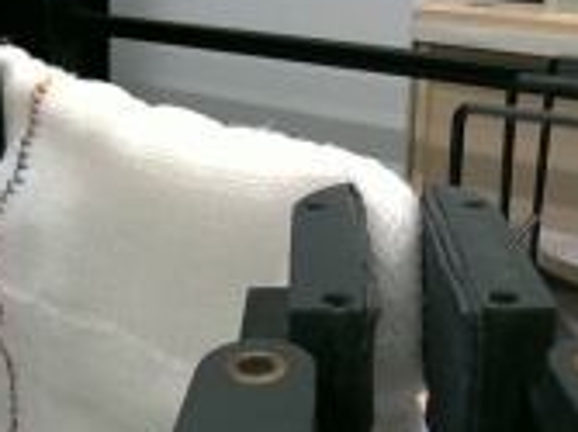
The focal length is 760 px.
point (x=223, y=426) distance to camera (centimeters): 6.1
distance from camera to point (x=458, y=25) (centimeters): 143.0
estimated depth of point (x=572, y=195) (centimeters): 147.4
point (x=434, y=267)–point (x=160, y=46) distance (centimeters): 183.7
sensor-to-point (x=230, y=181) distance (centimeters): 12.7
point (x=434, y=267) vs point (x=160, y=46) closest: point (x=434, y=267)
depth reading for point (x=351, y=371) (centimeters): 7.7
